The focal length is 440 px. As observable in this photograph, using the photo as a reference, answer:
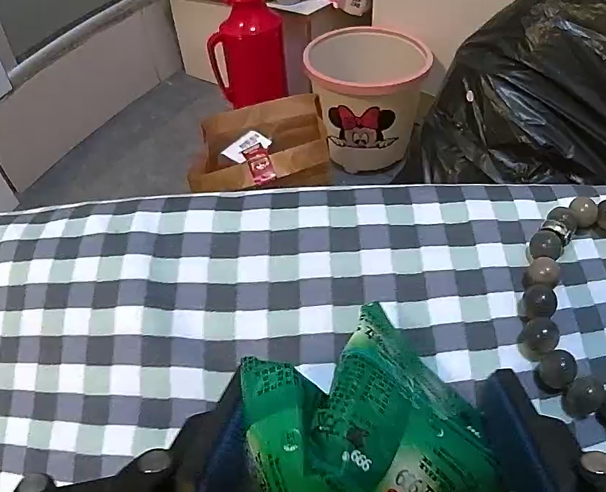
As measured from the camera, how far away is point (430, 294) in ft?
0.441

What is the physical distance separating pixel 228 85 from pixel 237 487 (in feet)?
2.831

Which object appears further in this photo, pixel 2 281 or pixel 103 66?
pixel 103 66

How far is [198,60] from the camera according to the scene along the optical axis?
3.649 feet

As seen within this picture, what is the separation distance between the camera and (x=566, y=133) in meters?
0.529

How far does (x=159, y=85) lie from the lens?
1.171m

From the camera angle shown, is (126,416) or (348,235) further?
(348,235)

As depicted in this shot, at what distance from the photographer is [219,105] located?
108.2 cm

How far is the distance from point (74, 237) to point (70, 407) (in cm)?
6.2

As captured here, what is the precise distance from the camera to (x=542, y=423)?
8.0 centimetres

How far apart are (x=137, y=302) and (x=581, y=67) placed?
2.004 feet

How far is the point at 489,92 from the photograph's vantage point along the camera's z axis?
0.570m

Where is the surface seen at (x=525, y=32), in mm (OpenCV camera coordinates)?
(303, -312, 522)

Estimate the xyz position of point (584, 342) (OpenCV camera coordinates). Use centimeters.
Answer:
(8.9, 3.1, 11.9)

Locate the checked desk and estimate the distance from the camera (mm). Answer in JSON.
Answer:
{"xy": [105, 289], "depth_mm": 137}

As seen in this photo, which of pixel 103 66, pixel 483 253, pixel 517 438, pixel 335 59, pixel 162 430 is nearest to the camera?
pixel 517 438

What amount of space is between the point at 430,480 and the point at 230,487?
0.141 feet

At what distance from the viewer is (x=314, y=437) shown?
0.088 m
